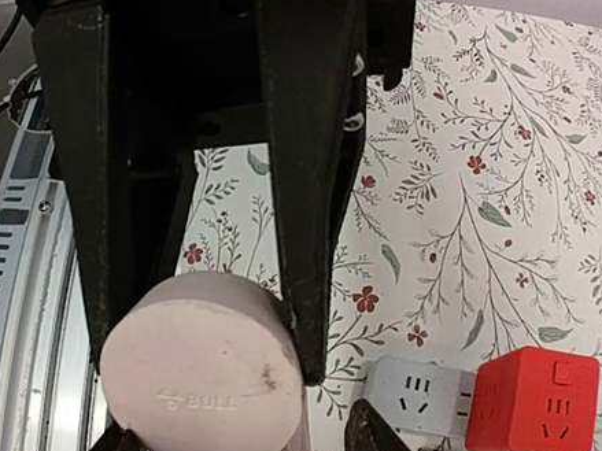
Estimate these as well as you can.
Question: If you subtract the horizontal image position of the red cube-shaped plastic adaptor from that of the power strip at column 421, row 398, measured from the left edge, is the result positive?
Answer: no

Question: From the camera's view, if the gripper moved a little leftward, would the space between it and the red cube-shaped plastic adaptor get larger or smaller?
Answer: larger

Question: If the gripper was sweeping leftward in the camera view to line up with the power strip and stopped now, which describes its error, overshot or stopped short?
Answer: overshot

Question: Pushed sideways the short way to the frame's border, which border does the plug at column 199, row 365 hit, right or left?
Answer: left

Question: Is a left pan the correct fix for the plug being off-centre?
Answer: yes

